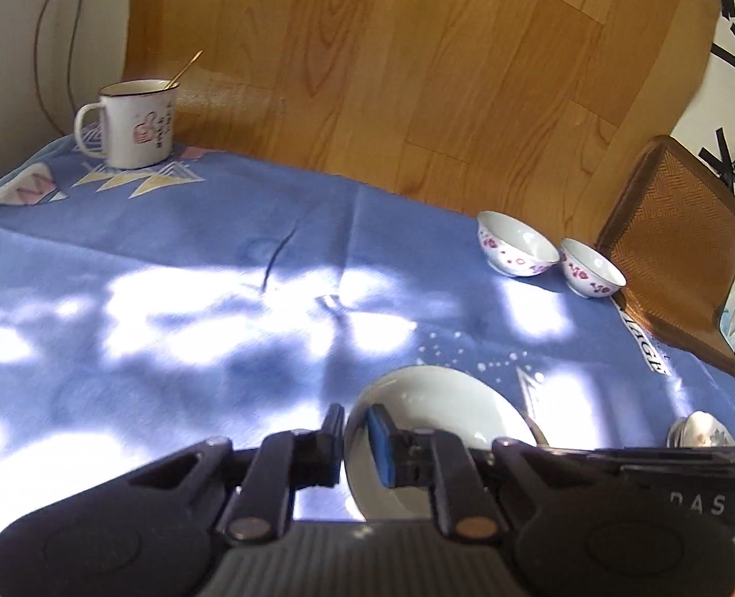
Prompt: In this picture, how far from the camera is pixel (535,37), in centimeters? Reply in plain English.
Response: I'd estimate 35.2 centimeters.

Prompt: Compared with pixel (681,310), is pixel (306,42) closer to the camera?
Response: yes

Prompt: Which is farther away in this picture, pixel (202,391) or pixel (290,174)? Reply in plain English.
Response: Pixel (290,174), I'd say.

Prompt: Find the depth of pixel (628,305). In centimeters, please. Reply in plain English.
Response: The camera is 40.6 centimeters from pixel (628,305).

